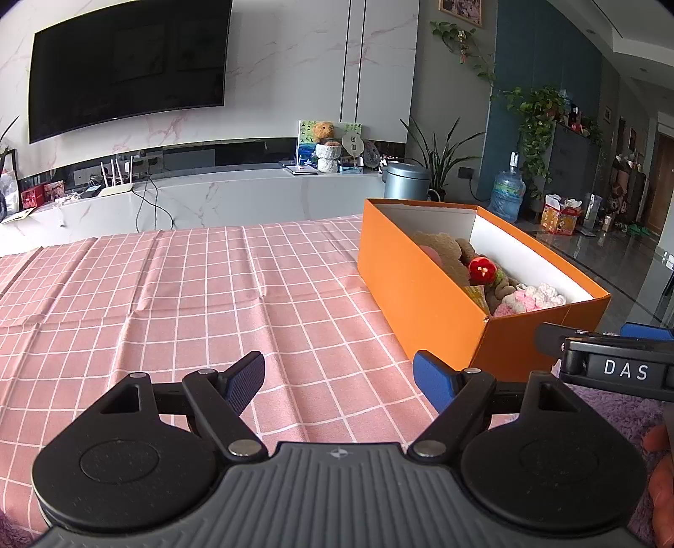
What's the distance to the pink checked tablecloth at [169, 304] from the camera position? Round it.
Maybe 0.4 meters.
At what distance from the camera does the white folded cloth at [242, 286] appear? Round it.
No white folded cloth in view, so I can't say.
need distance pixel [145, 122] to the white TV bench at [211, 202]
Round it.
Estimated: 0.6 meters.
